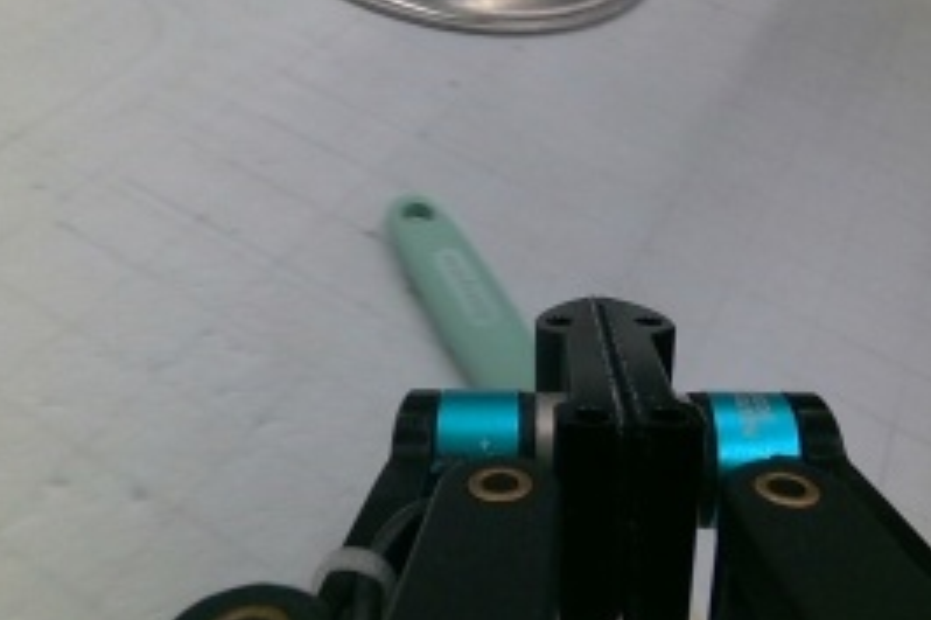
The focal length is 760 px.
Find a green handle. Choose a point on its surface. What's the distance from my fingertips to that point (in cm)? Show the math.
Where the fingertips would meet: at (590, 379), depth ~ 11.4 cm
Green handle: at (470, 310), depth ~ 17.3 cm
Ahead = object depth - fingertip depth = 17.3 - 11.4 = 5.9 cm
Right of the fingertips ~ -2.2 cm
Down from the fingertips ~ -1.2 cm
Total distance = sqrt(ahead**2 + right**2 + down**2) = sqrt(5.9**2 + (-2.2)**2 + (-1.2)**2) = 6.4 cm
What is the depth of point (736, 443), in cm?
7.9
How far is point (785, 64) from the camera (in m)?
0.274
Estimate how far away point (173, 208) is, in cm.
18.7
